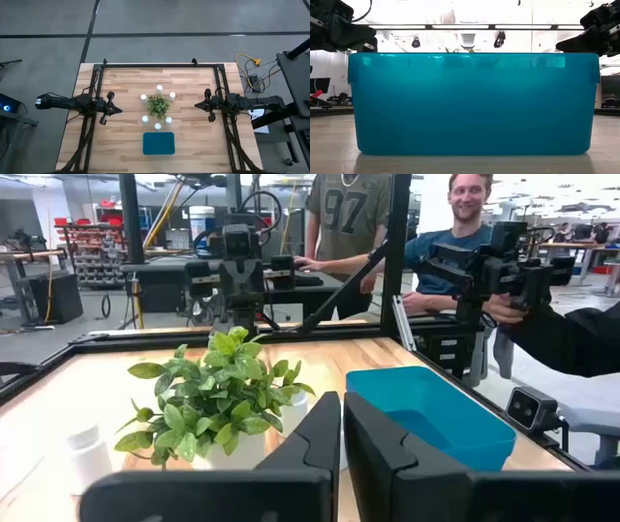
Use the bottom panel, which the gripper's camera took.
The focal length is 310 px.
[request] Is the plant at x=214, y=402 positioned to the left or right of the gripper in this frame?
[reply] Left.
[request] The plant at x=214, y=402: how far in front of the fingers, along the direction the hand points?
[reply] Roughly 0.142 metres.
